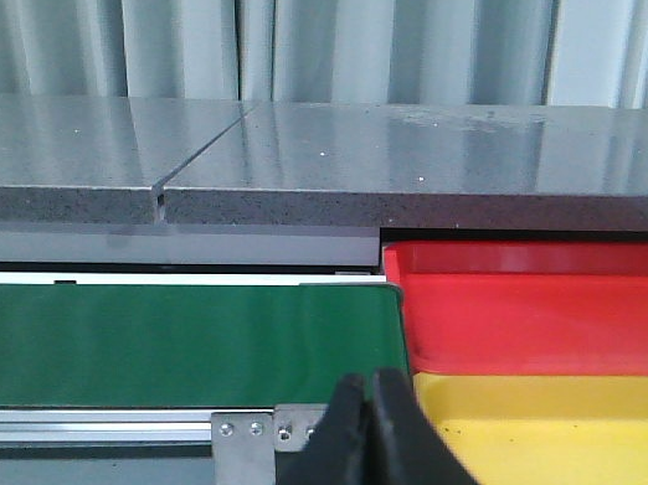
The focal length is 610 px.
Operator: How would the gripper need to translate, in its own coordinates, for its tips to touch the yellow tray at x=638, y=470? In mm, please. A rough figure will do. Format: JSON Count right and down and forward as positive.
Robot: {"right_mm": 163, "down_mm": 187, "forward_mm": 211}
Operator: Need to know: does aligning with the green conveyor belt require a leftward move of the jaws? Format: JSON
Robot: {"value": true}
